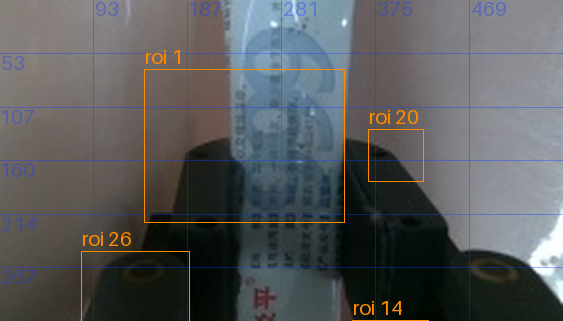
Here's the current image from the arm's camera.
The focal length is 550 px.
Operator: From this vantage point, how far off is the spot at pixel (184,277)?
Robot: 0.070 metres
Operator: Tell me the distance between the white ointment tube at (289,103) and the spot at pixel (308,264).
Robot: 0.028 metres
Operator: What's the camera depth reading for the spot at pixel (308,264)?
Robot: 0.096 metres
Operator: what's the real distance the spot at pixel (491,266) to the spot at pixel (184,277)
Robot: 0.041 metres
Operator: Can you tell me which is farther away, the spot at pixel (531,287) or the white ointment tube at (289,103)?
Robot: The white ointment tube at (289,103)
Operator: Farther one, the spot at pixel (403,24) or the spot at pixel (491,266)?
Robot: The spot at pixel (403,24)
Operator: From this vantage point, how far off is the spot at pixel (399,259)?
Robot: 0.076 metres
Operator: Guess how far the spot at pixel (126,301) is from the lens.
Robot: 0.065 metres
